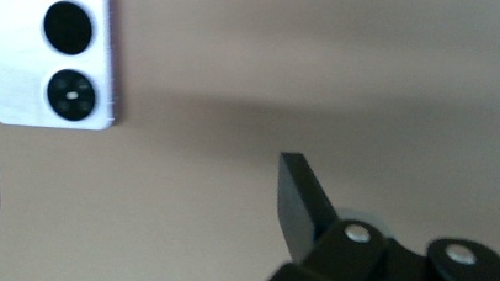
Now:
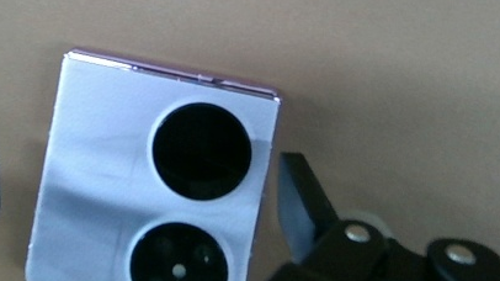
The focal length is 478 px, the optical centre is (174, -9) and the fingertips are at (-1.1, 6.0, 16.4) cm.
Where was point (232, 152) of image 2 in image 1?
[84, 24]
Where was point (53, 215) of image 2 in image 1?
[1, 78]
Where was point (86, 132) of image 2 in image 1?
[7, 29]
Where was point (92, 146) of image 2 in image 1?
[12, 36]
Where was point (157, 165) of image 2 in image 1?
[47, 39]
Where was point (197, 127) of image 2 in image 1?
[64, 14]
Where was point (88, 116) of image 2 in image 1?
[5, 21]
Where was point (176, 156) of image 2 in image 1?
[57, 32]
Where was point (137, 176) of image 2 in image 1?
[38, 48]
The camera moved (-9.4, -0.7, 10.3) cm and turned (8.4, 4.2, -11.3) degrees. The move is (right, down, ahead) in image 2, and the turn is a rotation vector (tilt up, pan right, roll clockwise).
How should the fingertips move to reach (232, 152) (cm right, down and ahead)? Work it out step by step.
Match in image 1: (84, 24)
Lens distortion: small
With the camera's turn undone = (84, 24) rotated by (-8.4, -4.2, 11.3) degrees = (33, 74)
Disparity in x = 33 − 232 = -199 px
Pixels from centre = 33 − 174 = -141 px
Depth = (focal length × move right − pixels from centre × move ahead) ÷ disparity = (478 × (-9.4) − (-141) × 10.3) ÷ (-199) = (-4493.2 − (-1452.3)) ÷ (-199) = -3040.9 ÷ (-199) = 15.3 cm
Right of the camera = (x − centre x) × depth ÷ focal length = (232 − 174) × 15.3 ÷ 478 = 1.9 cm
Down from the camera = (y − centre y) × depth ÷ focal length = (152 − (-9)) × 15.3 ÷ 478 = 5.2 cm
Offset = (right, down, depth) − fingertips = (1.9, 5.2, 15.3) − (-1.1, 6.0, 16.4) = (3.0, -0.8, -1.1) cm
If I closed now, would that point be between the fingertips? maybe
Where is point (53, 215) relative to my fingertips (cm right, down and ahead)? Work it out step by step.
Match in image 1: (1, 78)
Lens distortion: small
With the camera's turn undone = (1, 78) rotated by (-8.4, -4.2, 11.3) degrees = (-68, 114)
Disparity in x = -68 − 53 = -121 px
Pixels from centre = -68 − 174 = -242 px
Depth = (focal length × move right − pixels from centre × move ahead) ÷ disparity = (478 × (-9.4) − (-242) × 10.3) ÷ (-121) = (-4493.2 − (-2492.6)) ÷ (-121) = -2000.6 ÷ (-121) = 16.5 cm
Right of the camera = (x − centre x) × depth ÷ focal length = (53 − 174) × 16.5 ÷ 478 = -4.2 cm
Down from the camera = (y − centre y) × depth ÷ focal length = (215 − (-9)) × 16.5 ÷ 478 = 7.7 cm
Offset = (right, down, depth) − fingertips = (-4.2, 7.7, 16.5) − (-1.1, 6.0, 16.4) = (-3.1, 1.7, 0.1) cm
If I closed now, would that point be between the fingertips? maybe
